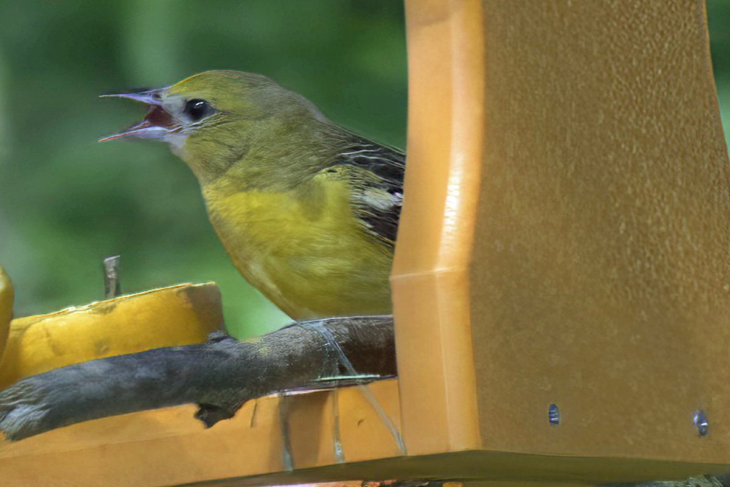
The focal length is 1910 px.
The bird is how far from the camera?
Roughly 17.1 inches.
